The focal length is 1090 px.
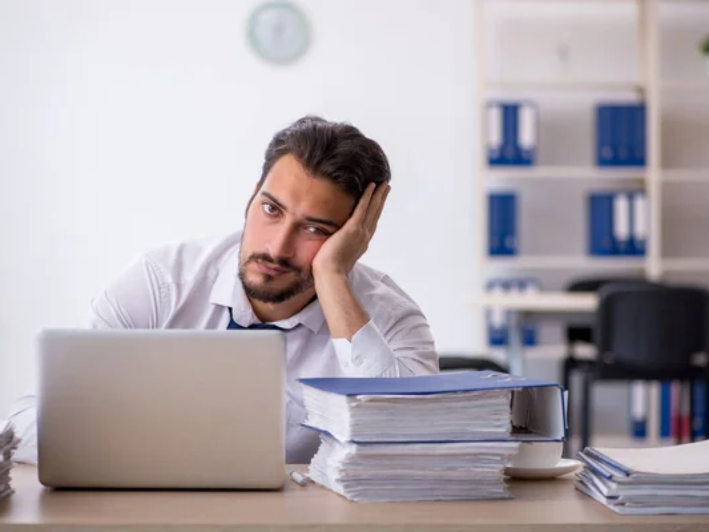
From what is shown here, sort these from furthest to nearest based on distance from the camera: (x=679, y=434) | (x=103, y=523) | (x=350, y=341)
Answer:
(x=679, y=434), (x=350, y=341), (x=103, y=523)

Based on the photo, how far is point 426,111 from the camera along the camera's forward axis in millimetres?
5514

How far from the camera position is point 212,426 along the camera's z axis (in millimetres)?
1260

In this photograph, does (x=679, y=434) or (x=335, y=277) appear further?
(x=679, y=434)

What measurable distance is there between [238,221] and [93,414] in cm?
426

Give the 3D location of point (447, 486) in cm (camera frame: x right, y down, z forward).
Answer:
(11, 25, 125)

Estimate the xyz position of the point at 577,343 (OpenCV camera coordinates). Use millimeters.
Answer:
(1134, 395, 5573)

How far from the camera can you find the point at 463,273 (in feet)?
18.2

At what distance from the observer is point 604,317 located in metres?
4.21

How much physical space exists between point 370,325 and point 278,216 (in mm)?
264

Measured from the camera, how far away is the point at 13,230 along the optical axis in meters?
5.43

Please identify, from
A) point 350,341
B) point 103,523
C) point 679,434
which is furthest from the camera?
point 679,434

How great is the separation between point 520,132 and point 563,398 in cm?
397

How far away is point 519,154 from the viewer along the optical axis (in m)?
5.22

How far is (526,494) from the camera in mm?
1304

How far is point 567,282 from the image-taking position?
5.60 metres

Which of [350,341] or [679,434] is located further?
[679,434]

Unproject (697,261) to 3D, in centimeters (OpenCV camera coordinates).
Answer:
(166, -2, 533)

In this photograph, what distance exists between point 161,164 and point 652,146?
2.40m

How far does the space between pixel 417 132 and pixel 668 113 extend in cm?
129

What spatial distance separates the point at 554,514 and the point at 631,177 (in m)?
4.41

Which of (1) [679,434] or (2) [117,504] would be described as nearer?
(2) [117,504]

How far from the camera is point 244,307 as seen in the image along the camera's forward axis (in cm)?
194
